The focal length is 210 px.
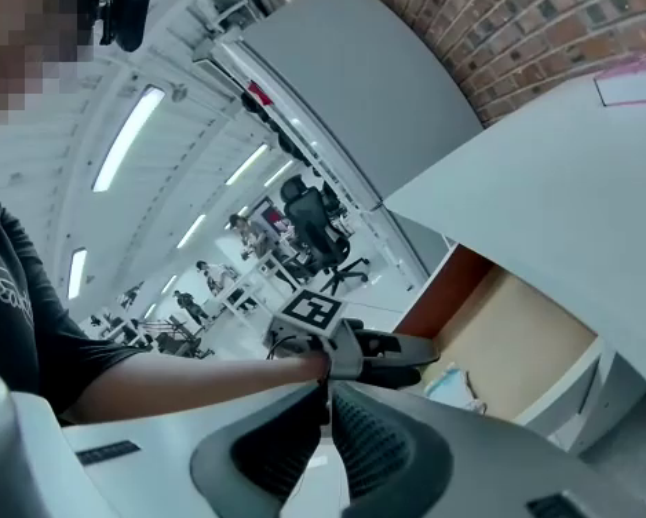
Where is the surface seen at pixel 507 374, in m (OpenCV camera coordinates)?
(0.309, 0.185, 0.244)

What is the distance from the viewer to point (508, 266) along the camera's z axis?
8.7cm

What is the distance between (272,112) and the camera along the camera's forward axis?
43.99 inches

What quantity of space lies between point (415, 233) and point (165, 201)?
13.525 ft

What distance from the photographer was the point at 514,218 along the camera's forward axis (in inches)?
4.23

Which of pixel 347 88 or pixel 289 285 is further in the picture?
pixel 289 285

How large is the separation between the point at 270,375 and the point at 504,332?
0.392 metres

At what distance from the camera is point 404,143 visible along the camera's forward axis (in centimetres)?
66.0

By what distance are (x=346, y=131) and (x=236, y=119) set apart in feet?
10.833

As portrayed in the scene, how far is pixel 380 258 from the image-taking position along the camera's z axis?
222.0 cm

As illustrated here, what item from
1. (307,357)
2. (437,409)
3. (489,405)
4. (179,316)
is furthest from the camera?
(179,316)

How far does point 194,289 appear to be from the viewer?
4195mm

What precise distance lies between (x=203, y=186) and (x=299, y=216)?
335.2cm

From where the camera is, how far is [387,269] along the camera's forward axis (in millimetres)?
1931

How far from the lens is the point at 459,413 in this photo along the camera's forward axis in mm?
60

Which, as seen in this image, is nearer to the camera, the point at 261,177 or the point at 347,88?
the point at 347,88

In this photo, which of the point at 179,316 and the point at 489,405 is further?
the point at 179,316

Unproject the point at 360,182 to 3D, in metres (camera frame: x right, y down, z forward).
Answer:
(0.131, -0.272, 0.713)

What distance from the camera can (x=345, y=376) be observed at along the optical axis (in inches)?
6.61

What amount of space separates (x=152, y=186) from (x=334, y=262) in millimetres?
3367

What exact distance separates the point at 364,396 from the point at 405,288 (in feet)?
5.094

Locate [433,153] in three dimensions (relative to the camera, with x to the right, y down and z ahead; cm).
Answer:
(39.3, -38.6, 66.1)

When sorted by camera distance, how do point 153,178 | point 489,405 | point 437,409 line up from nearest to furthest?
point 437,409, point 489,405, point 153,178
